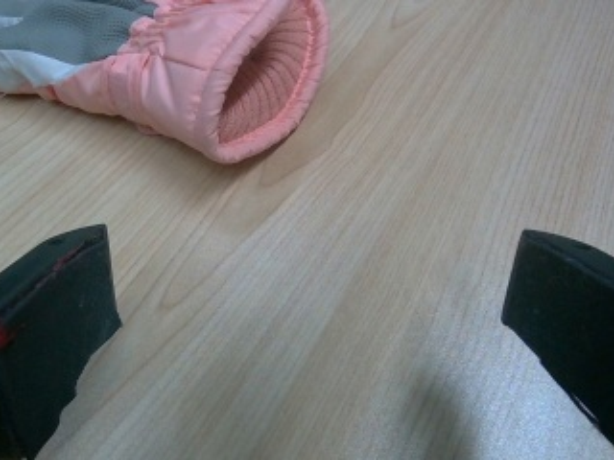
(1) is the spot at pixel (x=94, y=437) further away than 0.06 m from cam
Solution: yes
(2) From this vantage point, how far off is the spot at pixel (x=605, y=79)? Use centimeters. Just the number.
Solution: 19.5
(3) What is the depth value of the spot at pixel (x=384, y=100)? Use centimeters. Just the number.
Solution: 18.9
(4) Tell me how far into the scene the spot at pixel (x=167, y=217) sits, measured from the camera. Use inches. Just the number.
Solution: 5.9
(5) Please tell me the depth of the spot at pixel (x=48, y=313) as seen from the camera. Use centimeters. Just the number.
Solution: 6.5
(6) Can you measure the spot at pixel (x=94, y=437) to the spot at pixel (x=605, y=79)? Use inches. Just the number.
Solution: 9.5
